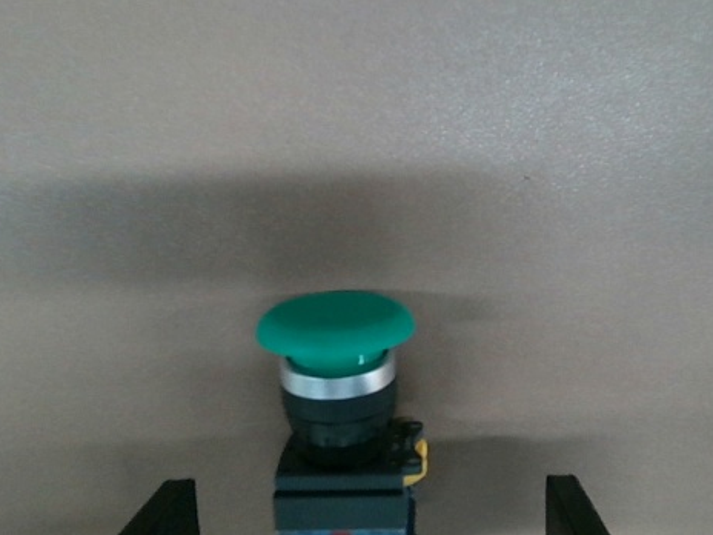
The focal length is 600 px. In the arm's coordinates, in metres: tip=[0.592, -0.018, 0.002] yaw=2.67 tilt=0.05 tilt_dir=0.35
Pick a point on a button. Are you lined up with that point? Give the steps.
Button: at (338, 438)
Going straight down, the gripper lands at: (371, 488)
Offset right in the picture ≈ -0.006 m
Offset up in the picture ≈ 0.024 m
Picture right, in the arm's axes = (cos(yaw), sin(yaw)) = (cos(2.67), sin(2.67)) = (-0.891, 0.454)
Picture up, in the arm's axes = (-sin(yaw), cos(yaw)) = (-0.454, -0.891)
Move = offset right × picture right + offset up × picture up = -0.006 × (-0.891, 0.454) + 0.024 × (-0.454, -0.891) = (-0.006, -0.024) m
Goal = tip + move = (0.592, -0.018) + (-0.006, -0.024) = (0.586, -0.042) m
Distance to move = √((-0.006)² + (-0.024)²) = 0.025 m
Lined up (within 0.02 m)? 0.025 ≥ 0.02, so no
